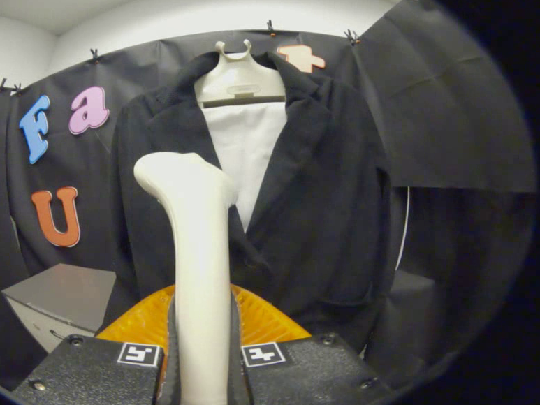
Q1. How far is the black fabric jacket @ (326, 220) from where the picture was taken? Roughly is fine.
A1. 28 cm.

Q2. What is the depth value of the grey box-like cabinet @ (61, 300)? Roughly is fine.
A2. The depth is 31 cm.

Q3. Estimate depth: pixel (43, 152). Roughly is fine.
A3. Estimated at 55 cm.

Q4. Which is the more faraway one, the cream-white plastic garment steamer @ (196, 248) or pixel (216, 160)?
A4. Pixel (216, 160) is further.

Q5. Would you say the white panel @ (246, 150) lies more than 16 cm from where the camera is? Yes or no?
A5. Yes

